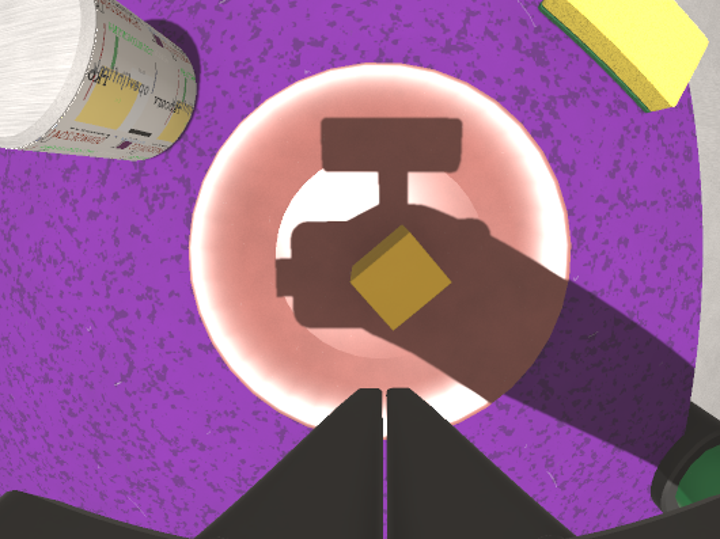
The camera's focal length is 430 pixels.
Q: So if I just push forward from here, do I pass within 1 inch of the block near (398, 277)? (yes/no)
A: Yes.
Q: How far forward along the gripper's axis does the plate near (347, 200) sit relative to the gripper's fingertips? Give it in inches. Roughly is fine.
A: 5
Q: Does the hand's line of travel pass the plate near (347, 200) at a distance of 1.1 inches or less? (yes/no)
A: No.
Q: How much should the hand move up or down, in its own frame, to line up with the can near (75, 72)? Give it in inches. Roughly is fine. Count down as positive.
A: -4
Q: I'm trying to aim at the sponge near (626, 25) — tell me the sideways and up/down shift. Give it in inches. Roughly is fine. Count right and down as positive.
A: (5, -6)
